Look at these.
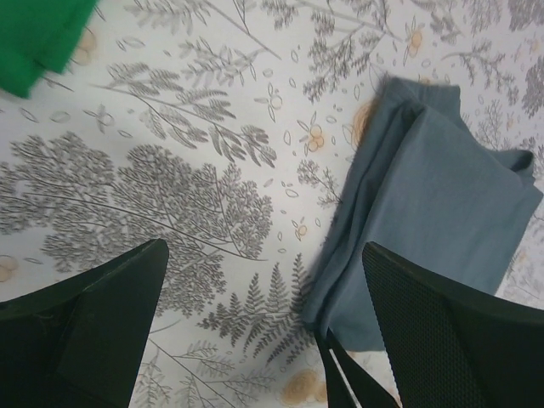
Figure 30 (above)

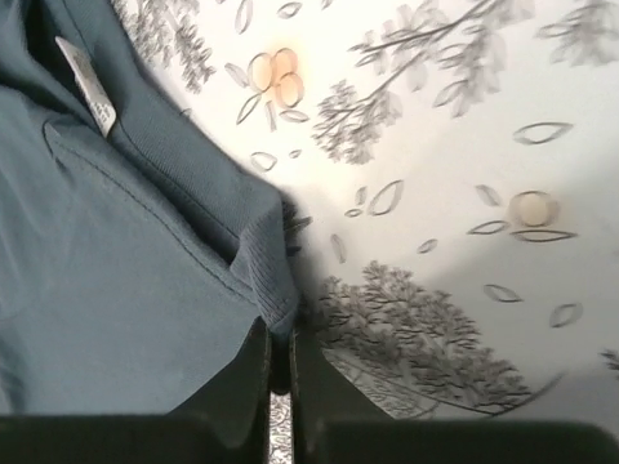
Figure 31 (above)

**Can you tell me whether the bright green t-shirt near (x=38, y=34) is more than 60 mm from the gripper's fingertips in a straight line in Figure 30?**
yes

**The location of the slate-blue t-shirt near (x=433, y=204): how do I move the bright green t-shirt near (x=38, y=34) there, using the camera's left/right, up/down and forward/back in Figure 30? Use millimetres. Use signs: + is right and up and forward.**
[225, -66, 137]

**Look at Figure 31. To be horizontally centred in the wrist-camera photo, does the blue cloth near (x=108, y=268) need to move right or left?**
right

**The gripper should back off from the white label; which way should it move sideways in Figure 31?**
right

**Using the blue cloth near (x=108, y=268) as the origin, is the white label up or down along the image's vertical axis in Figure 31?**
up

